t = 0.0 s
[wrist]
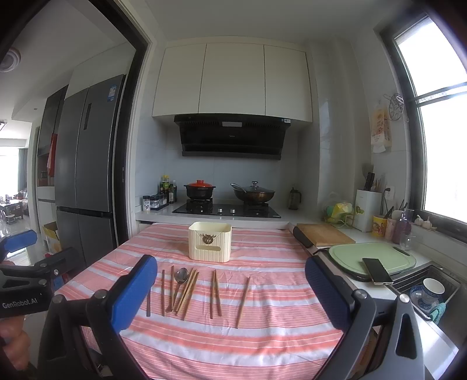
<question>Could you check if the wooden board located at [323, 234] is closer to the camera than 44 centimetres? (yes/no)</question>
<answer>No.</answer>
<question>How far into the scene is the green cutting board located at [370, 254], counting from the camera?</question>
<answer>Approx. 52.4 centimetres.</answer>
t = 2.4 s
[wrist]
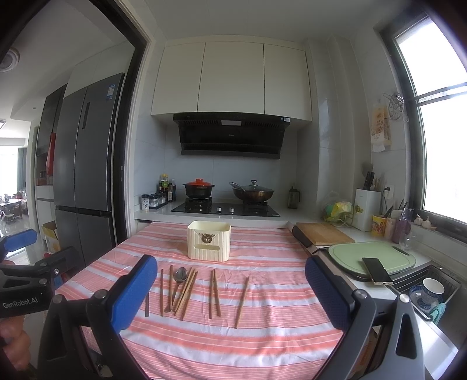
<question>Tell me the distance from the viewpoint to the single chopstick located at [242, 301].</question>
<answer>Approx. 43.3 centimetres.</answer>
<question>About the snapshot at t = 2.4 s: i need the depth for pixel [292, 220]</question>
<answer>Approx. 109.9 centimetres.</answer>
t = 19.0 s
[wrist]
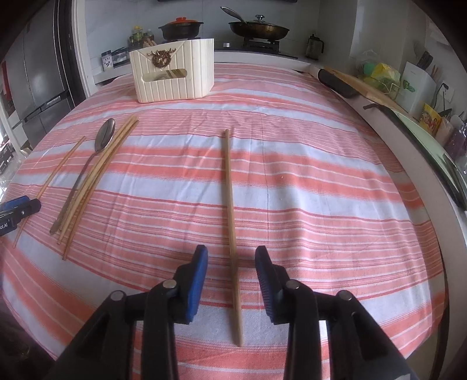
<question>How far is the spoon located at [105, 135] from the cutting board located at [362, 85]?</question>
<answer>Approx. 61.8 centimetres.</answer>
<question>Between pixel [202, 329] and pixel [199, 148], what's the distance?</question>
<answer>Approx. 18.5 centimetres.</answer>
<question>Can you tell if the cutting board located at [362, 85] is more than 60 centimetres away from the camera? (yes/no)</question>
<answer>No.</answer>
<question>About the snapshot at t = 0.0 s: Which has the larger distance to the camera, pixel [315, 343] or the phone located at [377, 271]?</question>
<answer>The phone located at [377, 271].</answer>
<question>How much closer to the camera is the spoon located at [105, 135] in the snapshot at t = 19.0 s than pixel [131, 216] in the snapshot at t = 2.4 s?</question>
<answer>86.6 centimetres.</answer>
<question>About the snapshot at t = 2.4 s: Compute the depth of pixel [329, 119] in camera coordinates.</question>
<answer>Approx. 107.3 centimetres.</answer>
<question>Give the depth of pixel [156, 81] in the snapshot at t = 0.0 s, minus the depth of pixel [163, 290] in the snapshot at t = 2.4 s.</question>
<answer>68.9 centimetres.</answer>
